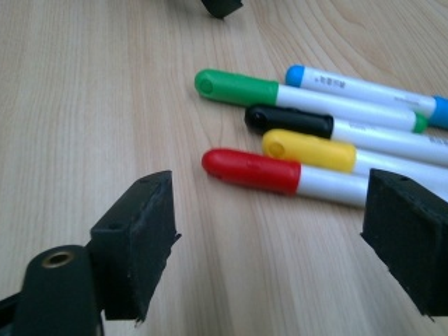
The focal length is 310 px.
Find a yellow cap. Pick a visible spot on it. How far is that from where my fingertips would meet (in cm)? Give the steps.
Where the fingertips would meet: at (268, 185), depth ≈ 11.2 cm
Yellow cap: at (293, 146), depth ≈ 15.2 cm
Forward = object depth - fingertip depth = 15.2 - 11.2 = 4.0 cm
Right of the fingertips ≈ 1.5 cm
Down from the fingertips ≈ -1.7 cm
Total distance = √(forward² + right² + down²) = √(4.0² + 1.5² + (-1.7)²) = 4.6 cm
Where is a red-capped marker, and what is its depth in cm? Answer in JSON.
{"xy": [248, 170], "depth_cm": 14.3}
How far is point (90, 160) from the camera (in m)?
0.15
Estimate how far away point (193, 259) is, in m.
0.13
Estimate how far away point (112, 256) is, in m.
0.07
